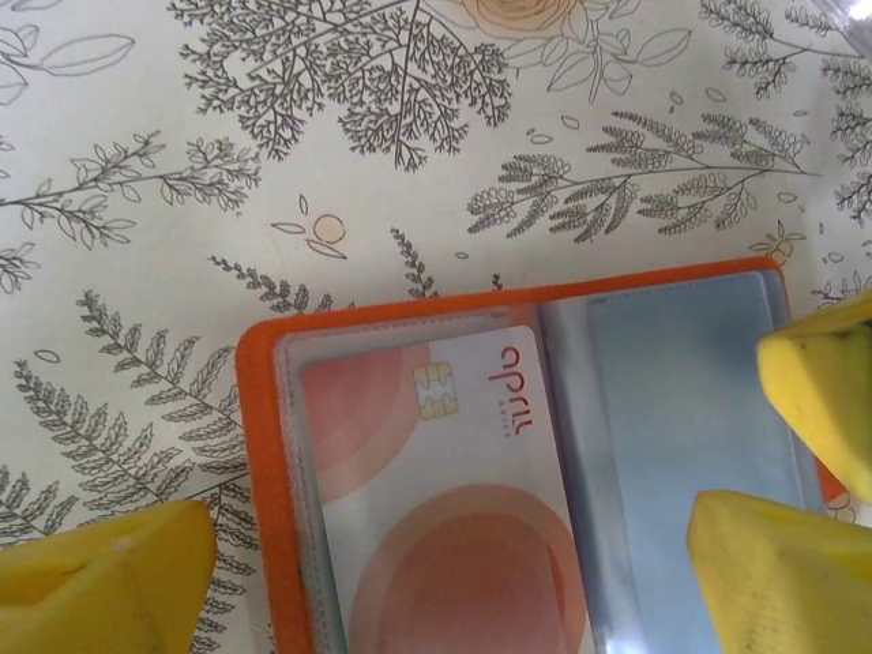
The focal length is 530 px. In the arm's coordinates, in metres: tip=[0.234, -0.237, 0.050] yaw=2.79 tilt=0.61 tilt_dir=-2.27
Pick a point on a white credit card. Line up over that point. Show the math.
White credit card: at (450, 504)
Spot straight below the gripper: (432, 503)
Error right in the image ~ 0.004 m
Error up in the image ~ -0.001 m
Image right, in the arm's axes = (cos(yaw), sin(yaw)) = (cos(2.79), sin(2.79)) = (-0.939, 0.344)
Image up, in the arm's axes = (-sin(yaw), cos(yaw)) = (-0.344, -0.939)
Move = error right * image right + error up * image up = 0.004 * (-0.939, 0.344) + (-0.001) * (-0.344, -0.939) = (-0.003, 0.002) m
Goal = tip + move = (0.234, -0.237) + (-0.003, 0.002) = (0.231, -0.235) m
Length of the move = sqrt((-0.003)**2 + 0.002**2) = 0.004 m
Lined up to begin with (within 0.02 m)? 0.004 < 0.02, so yes
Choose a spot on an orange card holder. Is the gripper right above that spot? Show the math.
Orange card holder: at (258, 450)
Spot straight below the gripper: (432, 503)
Error right in the image ~ -0.035 m
Error up in the image ~ 0.012 m
Image right, in the arm's axes = (cos(yaw), sin(yaw)) = (cos(2.79), sin(2.79)) = (-0.939, 0.344)
Image up, in the arm's axes = (-sin(yaw), cos(yaw)) = (-0.344, -0.939)
Move = error right * image right + error up * image up = -0.035 * (-0.939, 0.344) + 0.012 * (-0.344, -0.939) = (0.029, -0.023) m
Goal = tip + move = (0.234, -0.237) + (0.029, -0.023) = (0.263, -0.260) m
Length of the move = sqrt(0.029**2 + (-0.023)**2) = 0.037 m
Lined up (within 0.02 m)? 0.037 >= 0.02, so no
